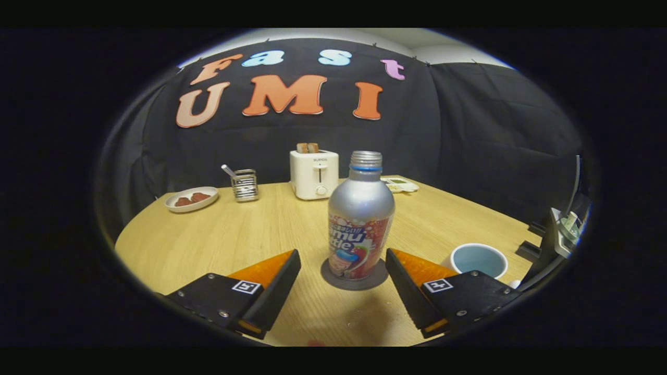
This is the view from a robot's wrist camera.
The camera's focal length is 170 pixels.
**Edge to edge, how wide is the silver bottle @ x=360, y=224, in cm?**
~5.8 centimeters

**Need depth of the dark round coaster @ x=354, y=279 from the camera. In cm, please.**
~17.7 centimeters

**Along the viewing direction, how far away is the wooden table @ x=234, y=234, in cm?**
~26.2 centimeters

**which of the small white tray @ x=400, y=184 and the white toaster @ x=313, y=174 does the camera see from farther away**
the small white tray

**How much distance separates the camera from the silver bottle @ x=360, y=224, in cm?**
~14.0 centimeters

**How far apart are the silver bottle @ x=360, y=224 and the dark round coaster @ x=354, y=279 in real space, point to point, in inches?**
~3.7 inches

